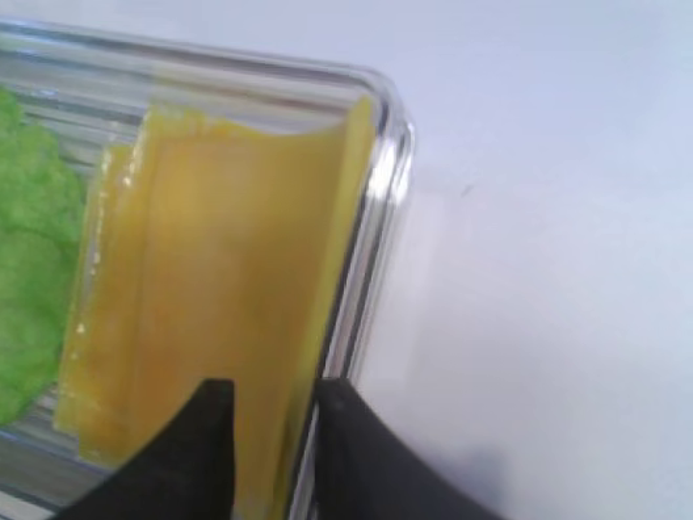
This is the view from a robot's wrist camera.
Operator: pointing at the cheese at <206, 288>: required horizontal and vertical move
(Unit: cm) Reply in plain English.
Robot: The offset is 1.7 cm left and 1.0 cm up.
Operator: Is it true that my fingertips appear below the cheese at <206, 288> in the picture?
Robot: Yes.
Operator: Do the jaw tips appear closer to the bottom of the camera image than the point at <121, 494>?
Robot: No.
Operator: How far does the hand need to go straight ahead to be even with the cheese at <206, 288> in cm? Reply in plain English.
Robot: 4.7 cm forward.
